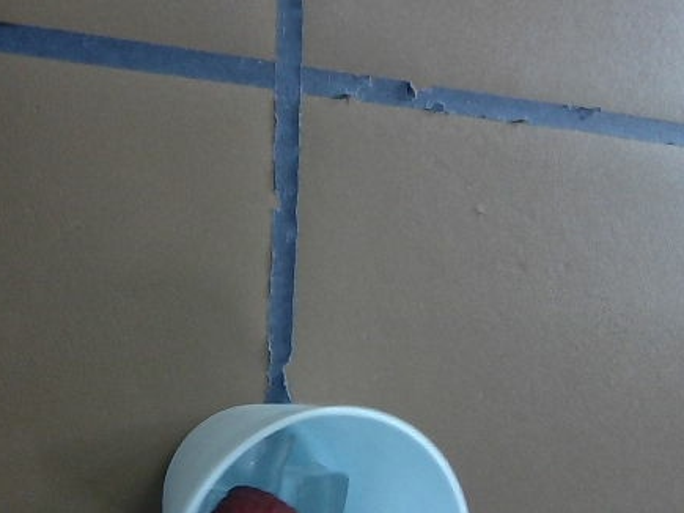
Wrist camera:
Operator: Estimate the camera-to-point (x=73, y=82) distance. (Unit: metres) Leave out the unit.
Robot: 0.235
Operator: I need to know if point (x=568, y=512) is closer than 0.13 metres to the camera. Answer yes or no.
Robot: No.
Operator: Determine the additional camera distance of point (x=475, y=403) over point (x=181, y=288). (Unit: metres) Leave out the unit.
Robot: 0.039
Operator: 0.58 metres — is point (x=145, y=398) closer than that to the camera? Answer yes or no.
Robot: Yes.
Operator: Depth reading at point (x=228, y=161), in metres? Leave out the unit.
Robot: 0.252
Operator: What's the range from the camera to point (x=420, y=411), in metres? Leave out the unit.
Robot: 0.273
